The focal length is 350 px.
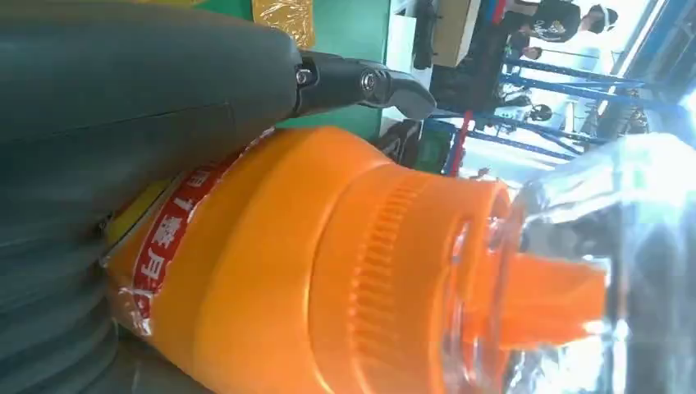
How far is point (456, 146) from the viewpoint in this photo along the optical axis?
2.179 metres

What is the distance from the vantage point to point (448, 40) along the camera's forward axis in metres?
0.948
